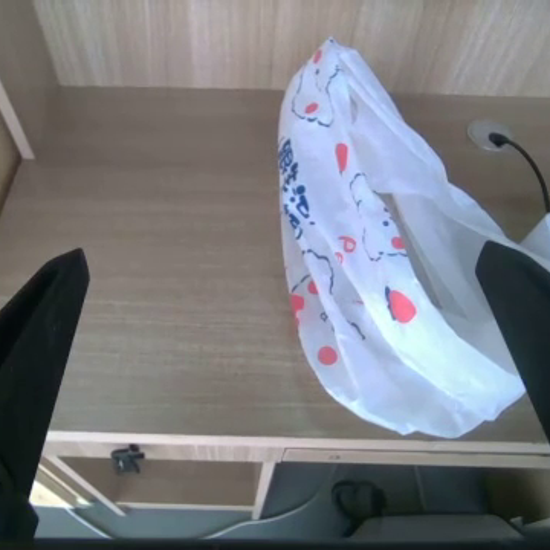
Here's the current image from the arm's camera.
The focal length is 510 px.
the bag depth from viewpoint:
39.3 cm.
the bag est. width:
21.0 cm.
